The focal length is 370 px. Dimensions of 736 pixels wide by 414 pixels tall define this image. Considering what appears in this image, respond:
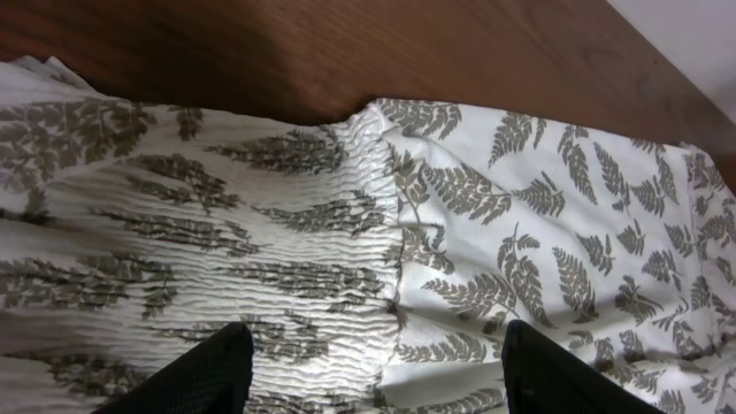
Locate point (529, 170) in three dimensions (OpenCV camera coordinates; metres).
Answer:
(0.143, -0.034, 0.334)

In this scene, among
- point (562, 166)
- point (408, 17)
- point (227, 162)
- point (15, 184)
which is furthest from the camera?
point (562, 166)

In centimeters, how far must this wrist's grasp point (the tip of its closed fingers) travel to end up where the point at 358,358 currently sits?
11.6

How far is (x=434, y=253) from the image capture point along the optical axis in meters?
0.229

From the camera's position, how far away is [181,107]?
0.181 meters

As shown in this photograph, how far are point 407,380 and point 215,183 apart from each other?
0.152 meters

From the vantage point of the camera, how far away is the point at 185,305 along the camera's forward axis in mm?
167

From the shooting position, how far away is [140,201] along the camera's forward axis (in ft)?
0.539

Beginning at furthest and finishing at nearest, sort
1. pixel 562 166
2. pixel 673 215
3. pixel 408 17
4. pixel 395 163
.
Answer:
pixel 673 215 → pixel 562 166 → pixel 408 17 → pixel 395 163

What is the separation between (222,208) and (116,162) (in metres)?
0.048

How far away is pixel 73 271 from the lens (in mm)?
143

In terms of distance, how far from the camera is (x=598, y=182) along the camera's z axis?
0.400m

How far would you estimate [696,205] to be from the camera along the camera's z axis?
0.531 meters

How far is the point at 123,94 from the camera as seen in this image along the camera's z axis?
0.578 feet

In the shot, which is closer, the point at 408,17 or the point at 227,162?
the point at 227,162

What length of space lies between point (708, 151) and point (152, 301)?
846 mm

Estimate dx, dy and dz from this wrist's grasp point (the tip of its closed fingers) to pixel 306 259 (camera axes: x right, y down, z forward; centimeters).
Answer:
(-3.3, -0.7, 10.3)

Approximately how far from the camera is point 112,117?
162 mm

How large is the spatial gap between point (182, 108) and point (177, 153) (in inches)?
0.93

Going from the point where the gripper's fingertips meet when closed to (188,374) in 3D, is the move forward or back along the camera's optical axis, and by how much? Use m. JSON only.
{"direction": "back", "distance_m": 0.030}

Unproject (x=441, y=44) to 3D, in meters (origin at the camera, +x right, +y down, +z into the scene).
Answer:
(0.057, -0.134, 0.304)

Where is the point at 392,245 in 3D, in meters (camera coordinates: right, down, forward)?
(0.013, 0.021, 0.218)

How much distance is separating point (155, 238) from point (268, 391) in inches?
3.61

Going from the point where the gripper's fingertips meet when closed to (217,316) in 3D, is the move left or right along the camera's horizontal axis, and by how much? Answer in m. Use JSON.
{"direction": "left", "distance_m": 0.071}

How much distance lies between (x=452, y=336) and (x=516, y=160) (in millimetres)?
176

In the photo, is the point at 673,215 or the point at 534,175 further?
the point at 673,215

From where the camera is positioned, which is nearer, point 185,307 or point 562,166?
point 185,307
